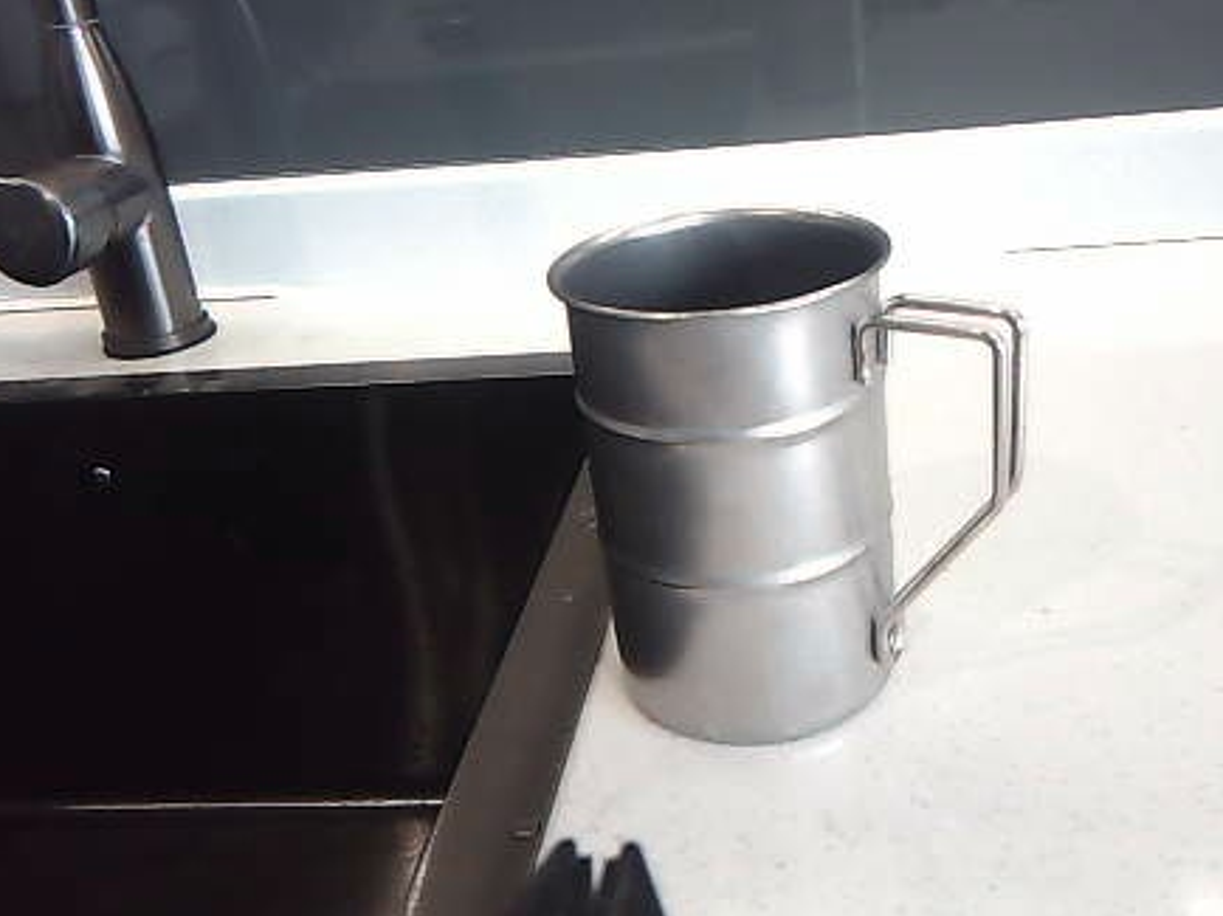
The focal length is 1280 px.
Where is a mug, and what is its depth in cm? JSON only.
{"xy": [742, 477], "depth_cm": 26.2}
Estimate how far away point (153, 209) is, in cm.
56.3
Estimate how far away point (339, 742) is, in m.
0.57
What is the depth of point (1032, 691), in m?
0.30
